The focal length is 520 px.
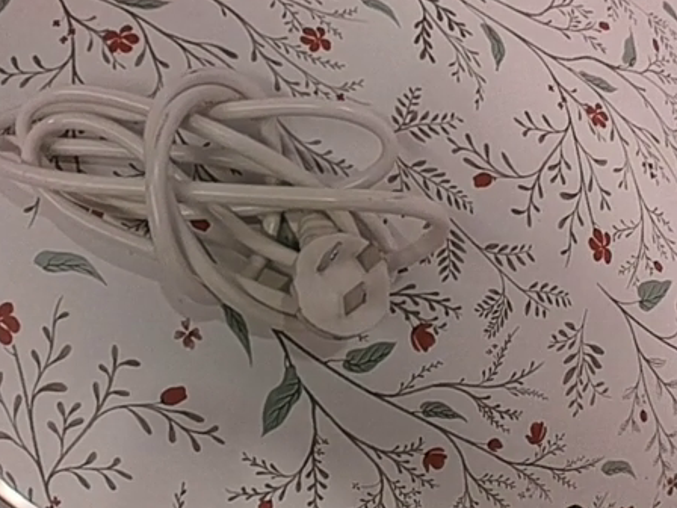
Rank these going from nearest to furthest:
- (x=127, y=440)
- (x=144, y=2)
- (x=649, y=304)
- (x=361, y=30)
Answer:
(x=127, y=440), (x=144, y=2), (x=361, y=30), (x=649, y=304)

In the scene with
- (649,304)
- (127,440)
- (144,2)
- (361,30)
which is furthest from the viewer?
(649,304)

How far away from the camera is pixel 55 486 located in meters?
0.18

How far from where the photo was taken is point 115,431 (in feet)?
0.61

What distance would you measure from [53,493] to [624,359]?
0.29m

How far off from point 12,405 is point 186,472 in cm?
7.8

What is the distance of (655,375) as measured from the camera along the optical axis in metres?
0.26

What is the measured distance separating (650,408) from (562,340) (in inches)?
3.30

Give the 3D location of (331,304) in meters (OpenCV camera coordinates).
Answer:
(-0.002, 0.017, 0.172)

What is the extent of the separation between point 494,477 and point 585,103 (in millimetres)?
206

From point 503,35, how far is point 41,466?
0.998ft

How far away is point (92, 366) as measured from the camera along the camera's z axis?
0.613ft

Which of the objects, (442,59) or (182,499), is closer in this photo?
(182,499)

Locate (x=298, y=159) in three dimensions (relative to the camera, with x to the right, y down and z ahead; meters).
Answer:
(-0.017, -0.040, 0.217)

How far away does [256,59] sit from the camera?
0.711 ft

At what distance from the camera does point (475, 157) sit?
238 mm

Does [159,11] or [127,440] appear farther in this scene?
[159,11]

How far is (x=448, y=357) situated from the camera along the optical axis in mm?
224

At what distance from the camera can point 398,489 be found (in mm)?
212

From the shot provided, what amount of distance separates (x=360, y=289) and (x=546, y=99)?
0.521 feet

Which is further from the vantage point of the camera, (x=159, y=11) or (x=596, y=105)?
(x=596, y=105)

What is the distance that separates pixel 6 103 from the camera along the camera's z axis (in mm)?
187

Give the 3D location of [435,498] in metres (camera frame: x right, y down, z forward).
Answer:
(0.045, 0.112, 0.216)
